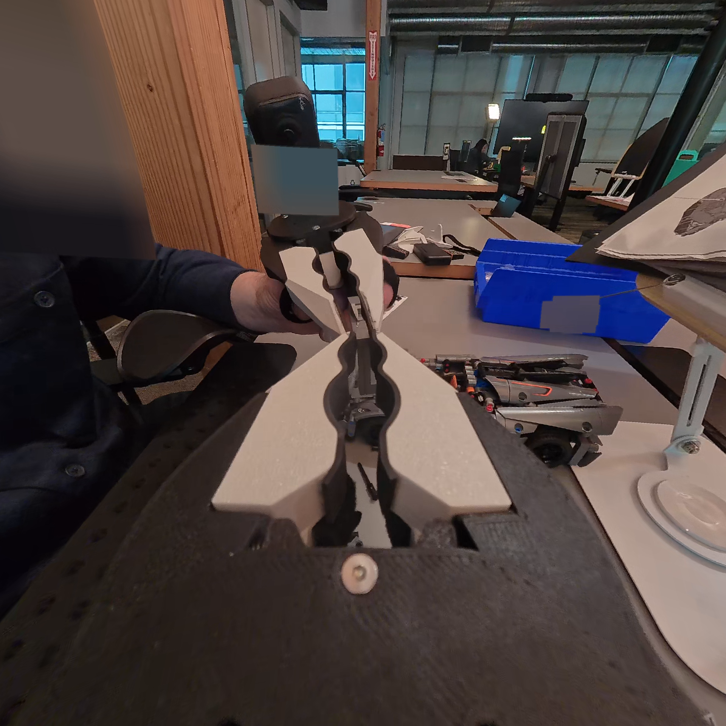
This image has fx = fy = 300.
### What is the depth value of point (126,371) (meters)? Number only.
0.307

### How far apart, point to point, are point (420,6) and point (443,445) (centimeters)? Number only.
718.3

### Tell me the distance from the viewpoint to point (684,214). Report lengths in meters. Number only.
0.288

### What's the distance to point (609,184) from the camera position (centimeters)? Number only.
263.3

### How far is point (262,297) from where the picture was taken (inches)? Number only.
13.4

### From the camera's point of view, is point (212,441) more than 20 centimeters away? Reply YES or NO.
NO

